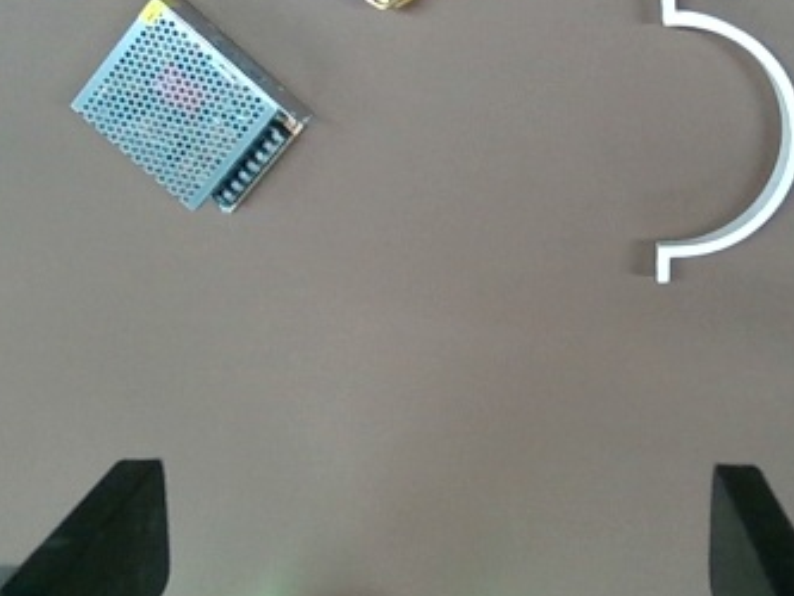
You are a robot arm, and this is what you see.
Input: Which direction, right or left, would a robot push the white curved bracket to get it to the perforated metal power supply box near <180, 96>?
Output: left
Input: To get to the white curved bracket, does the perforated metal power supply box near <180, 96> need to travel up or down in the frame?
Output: down
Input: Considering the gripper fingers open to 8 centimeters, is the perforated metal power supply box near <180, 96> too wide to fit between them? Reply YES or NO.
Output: YES
